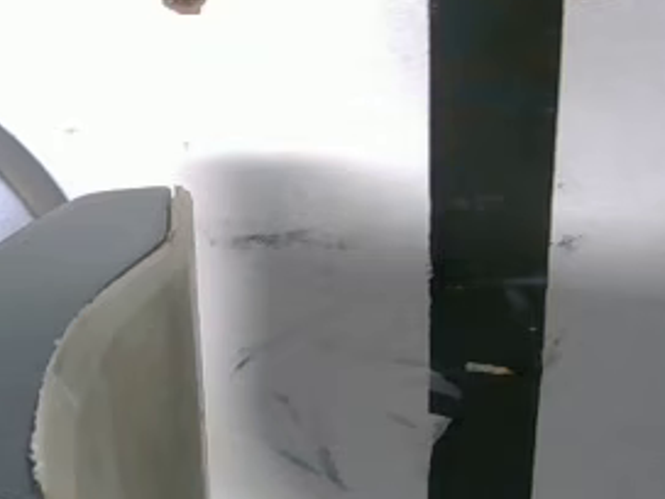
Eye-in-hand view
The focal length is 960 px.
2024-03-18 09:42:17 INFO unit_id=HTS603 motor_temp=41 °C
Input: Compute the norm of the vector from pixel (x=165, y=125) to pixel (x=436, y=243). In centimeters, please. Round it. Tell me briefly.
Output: Straight line: 5 cm.
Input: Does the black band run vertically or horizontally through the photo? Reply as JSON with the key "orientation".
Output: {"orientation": "vertical"}
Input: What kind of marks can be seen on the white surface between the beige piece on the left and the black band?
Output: Dark scuffs and smudges
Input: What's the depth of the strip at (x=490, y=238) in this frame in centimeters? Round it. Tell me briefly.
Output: Somewhere near 17 cm.
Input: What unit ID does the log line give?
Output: The unit ID in the log line is HTS603.
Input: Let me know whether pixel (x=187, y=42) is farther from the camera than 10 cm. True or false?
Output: true
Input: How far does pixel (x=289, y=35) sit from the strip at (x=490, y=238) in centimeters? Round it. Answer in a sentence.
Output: They're about 5 cm apart.
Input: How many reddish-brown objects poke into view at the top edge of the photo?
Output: Just one
